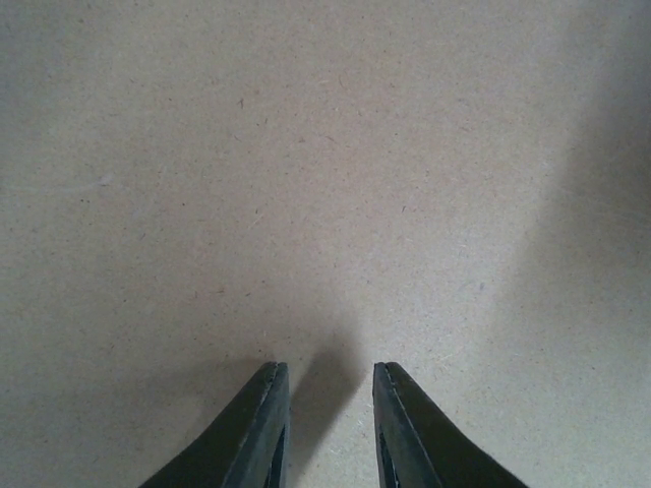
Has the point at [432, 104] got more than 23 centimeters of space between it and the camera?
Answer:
No
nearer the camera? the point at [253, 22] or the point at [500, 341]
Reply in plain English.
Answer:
The point at [253, 22] sits closer.
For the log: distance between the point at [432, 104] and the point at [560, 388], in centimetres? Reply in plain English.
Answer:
Just about 10.4 centimeters.
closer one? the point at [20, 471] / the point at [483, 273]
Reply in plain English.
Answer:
the point at [20, 471]
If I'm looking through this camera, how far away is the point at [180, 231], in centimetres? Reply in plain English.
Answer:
10.0 centimeters from the camera.
